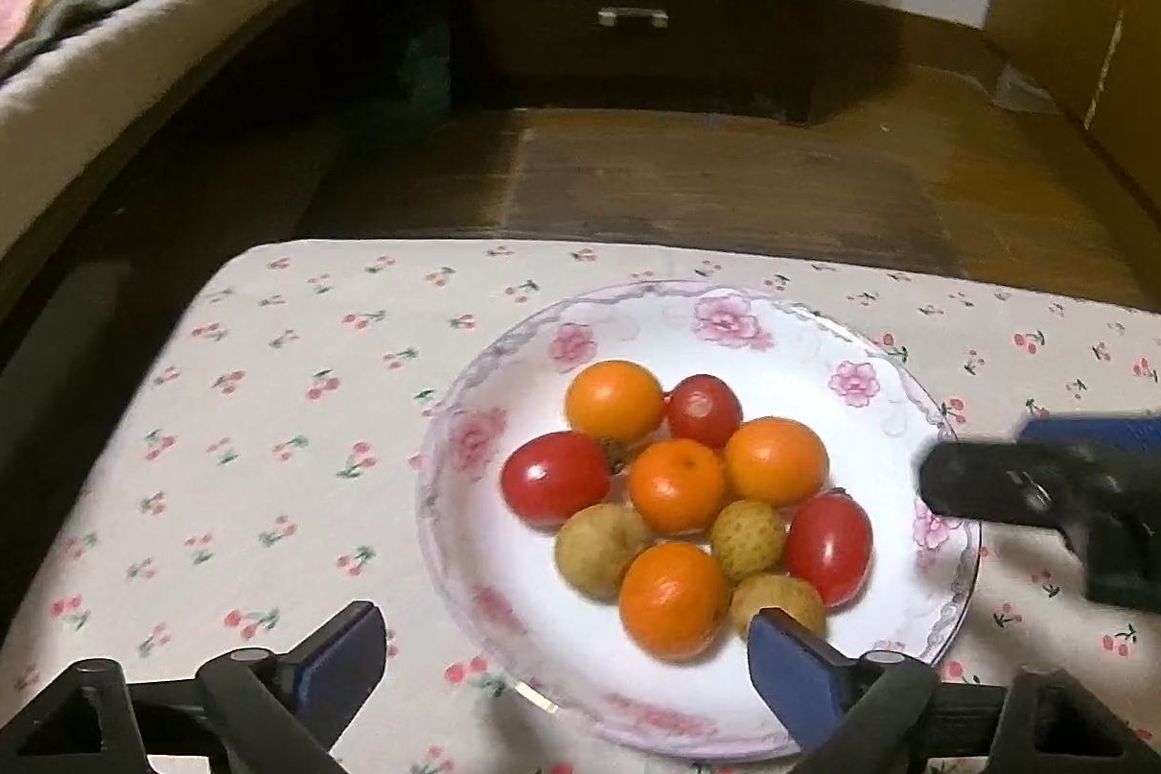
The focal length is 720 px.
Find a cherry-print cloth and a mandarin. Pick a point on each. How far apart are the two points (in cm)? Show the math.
Cherry-print cloth: at (245, 503), depth ~ 25.7 cm
Mandarin: at (671, 602), depth ~ 19.8 cm
Difference across the image ~ 15.6 cm
Depth difference = 25.7 - 19.8 = 5.9 cm
Total distance = sqrt(difference across the image**2 + depth difference**2) = sqrt(15.6**2 + 5.9**2) = 16.7 cm
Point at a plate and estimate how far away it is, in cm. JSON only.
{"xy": [565, 649], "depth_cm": 21.0}
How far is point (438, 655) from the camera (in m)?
0.221
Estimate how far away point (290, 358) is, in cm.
30.6
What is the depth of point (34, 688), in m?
0.200
